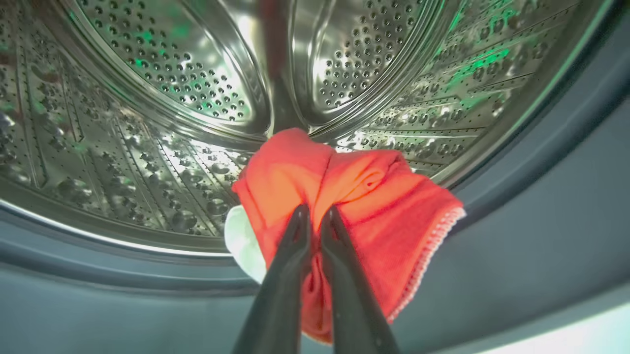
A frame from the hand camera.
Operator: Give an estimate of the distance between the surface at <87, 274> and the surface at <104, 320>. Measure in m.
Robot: roughly 0.034 m
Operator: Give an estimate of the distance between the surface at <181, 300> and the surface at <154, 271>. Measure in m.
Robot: roughly 0.031 m
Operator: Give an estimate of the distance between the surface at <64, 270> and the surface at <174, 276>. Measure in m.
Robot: roughly 0.066 m
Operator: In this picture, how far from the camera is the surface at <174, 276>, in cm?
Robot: It's 17.9 cm away.
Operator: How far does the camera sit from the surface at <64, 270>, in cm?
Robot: 14.3 cm or so.
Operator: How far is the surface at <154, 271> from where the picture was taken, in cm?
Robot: 17.5 cm.
